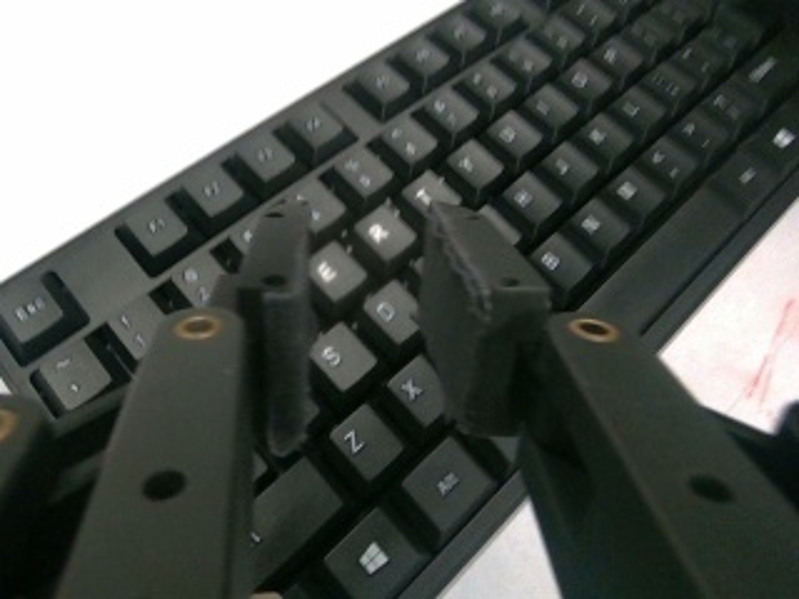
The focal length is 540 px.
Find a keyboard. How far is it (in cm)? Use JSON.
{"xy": [627, 123], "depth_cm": 17.6}
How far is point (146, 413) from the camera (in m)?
0.063
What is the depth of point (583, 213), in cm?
15.9
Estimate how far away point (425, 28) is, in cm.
18.6
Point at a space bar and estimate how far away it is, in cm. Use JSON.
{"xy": [662, 268], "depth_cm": 15.5}
